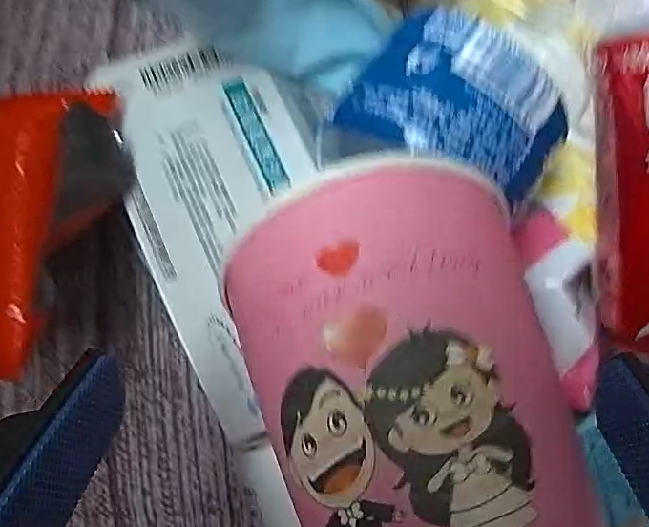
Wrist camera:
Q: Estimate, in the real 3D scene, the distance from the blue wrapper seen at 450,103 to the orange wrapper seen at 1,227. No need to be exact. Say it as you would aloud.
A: Five inches
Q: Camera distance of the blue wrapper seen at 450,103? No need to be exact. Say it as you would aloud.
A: Five inches
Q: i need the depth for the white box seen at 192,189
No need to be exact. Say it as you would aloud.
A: Seven inches
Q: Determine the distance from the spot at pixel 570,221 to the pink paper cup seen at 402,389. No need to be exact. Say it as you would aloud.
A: Four inches
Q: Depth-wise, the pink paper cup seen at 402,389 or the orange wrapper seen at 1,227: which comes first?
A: The pink paper cup
